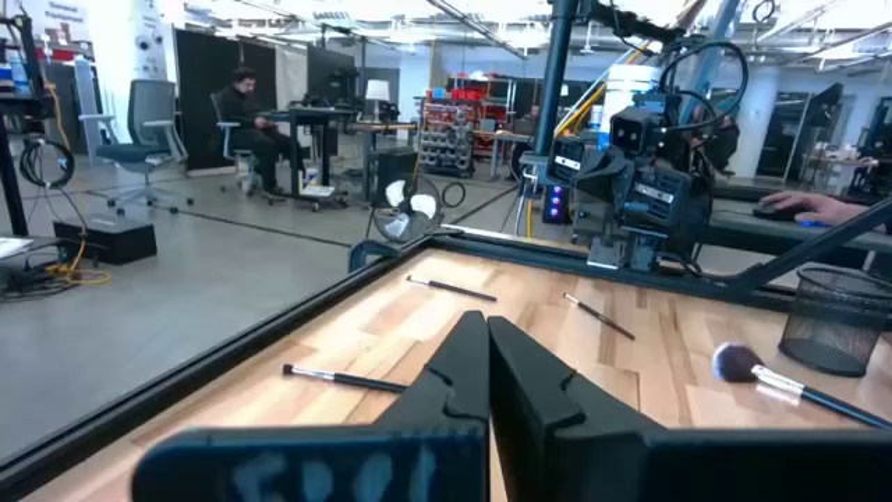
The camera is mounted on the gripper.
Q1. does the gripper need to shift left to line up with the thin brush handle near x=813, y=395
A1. no

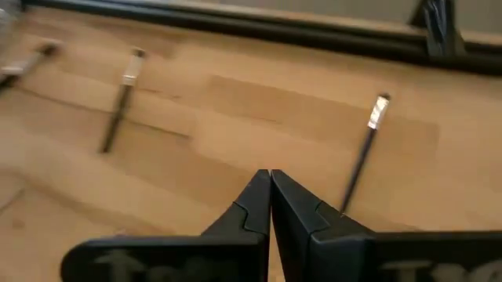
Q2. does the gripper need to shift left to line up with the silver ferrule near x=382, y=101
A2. no

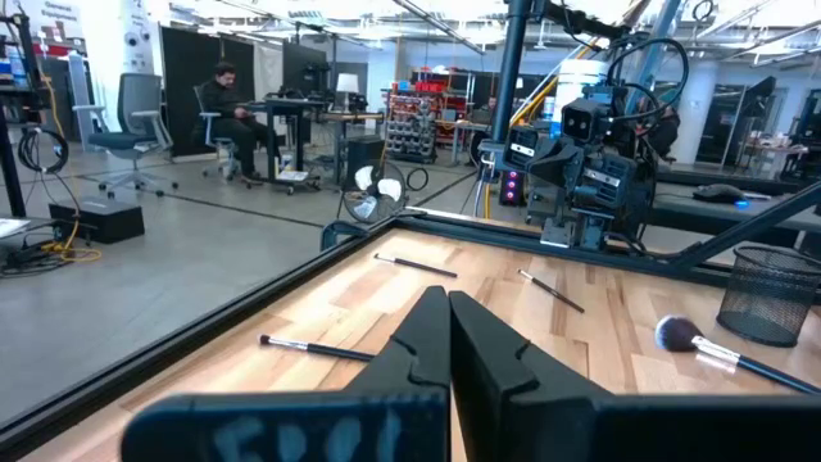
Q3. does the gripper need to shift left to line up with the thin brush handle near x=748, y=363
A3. no

